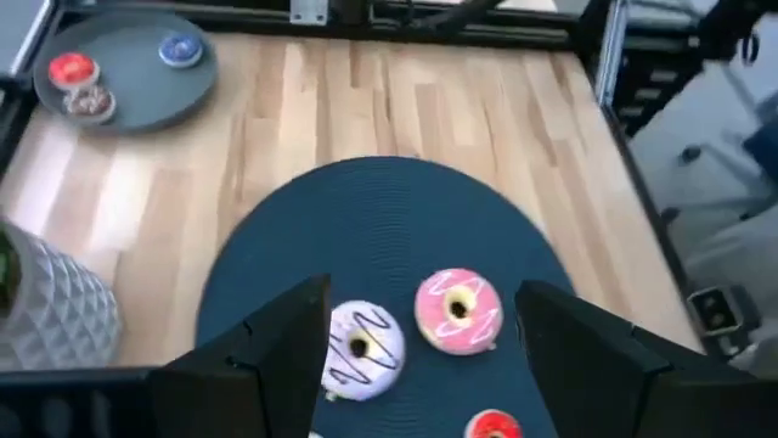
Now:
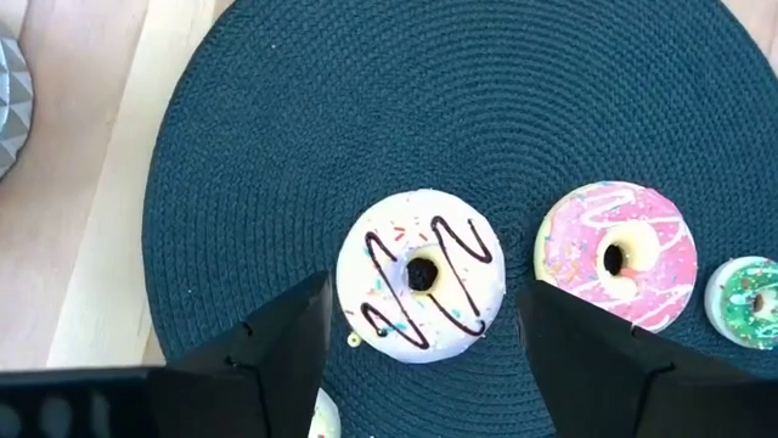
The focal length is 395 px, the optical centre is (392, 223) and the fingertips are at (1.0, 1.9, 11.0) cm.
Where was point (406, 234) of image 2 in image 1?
[342, 325]
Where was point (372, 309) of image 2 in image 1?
[335, 370]
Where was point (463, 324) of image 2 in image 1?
[385, 363]
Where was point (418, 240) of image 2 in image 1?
[349, 326]
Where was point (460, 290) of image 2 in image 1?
[378, 346]
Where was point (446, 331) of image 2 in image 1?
[377, 372]
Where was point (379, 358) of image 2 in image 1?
[348, 407]
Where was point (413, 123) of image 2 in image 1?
[339, 267]
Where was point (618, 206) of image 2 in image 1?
[445, 280]
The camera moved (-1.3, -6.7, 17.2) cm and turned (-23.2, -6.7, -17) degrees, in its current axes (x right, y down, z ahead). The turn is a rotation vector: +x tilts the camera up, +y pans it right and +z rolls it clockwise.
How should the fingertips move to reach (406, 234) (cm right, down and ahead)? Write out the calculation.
Same point in image 1: (342, 325)
Lens distortion: small
Without the rotation = (342, 325) rotated by (23.2, 6.7, 17) degrees = (385, 153)
Shift in y = 153 - 234 = -81 px
Pixels from centre = 153 - 223 = -70 px
Depth = (focal length * move down - pixels from centre * move ahead) / shift = (395 * (-6.7) - (-70) * 17.2) / (-81) = (-2646.5 - (-1204)) / (-81) = -1442.5 / (-81) = 17.8 cm
Right of the camera = (x - centre x) * depth / focal length = (406 - 392) * 17.8 / 395 = 0.6 cm
Down from the camera = (y - centre y) * depth / focal length = (234 - 223) * 17.8 / 395 = 0.5 cm
From the fingertips = (right, down, depth) - fingertips = (0.6, 0.5, 17.8) - (1.0, 1.9, 11.0) = (-0.4, -1.4, 6.8) cm
Is that point where the fingertips would close? no
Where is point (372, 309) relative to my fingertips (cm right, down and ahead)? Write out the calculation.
Same point in image 1: (335, 370)
Lens distortion: small
Without the rotation = (335, 370) rotated by (23.2, 6.7, 17) degrees = (369, 190)
Shift in y = 190 - 309 = -119 px
Pixels from centre = 190 - 223 = -33 px
Depth = (focal length * move down - pixels from centre * move ahead) / shift = (395 * (-6.7) - (-33) * 17.2) / (-119) = (-2646.5 - (-567.6)) / (-119) = -2078.9 / (-119) = 17.5 cm
Right of the camera = (x - centre x) * depth / focal length = (372 - 392) * 17.5 / 395 = -0.9 cm
Down from the camera = (y - centre y) * depth / focal length = (309 - 223) * 17.5 / 395 = 3.8 cm
From the fingertips = (right, down, depth) - fingertips = (-0.9, 3.8, 17.5) - (1.0, 1.9, 11.0) = (-1.9, 1.9, 6.5) cm
Is that point where the fingertips would close? no
